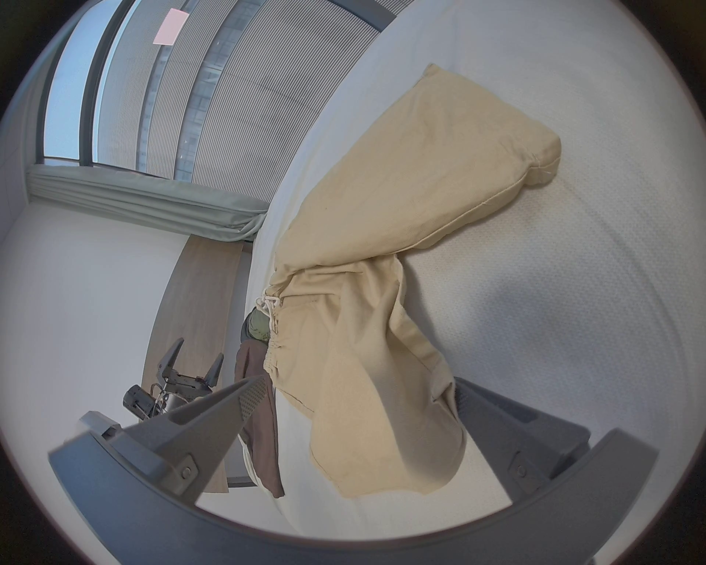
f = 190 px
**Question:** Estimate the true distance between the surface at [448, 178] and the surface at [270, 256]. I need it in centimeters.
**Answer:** 59.7 centimeters

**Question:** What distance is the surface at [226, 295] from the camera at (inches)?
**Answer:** 38.4 inches

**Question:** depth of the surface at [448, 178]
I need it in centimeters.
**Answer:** 10.1 centimeters

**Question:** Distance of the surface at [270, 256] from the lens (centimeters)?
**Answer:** 59.9 centimeters

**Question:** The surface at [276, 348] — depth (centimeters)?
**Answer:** 36.0 centimeters

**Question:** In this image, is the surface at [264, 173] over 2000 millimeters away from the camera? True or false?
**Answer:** False

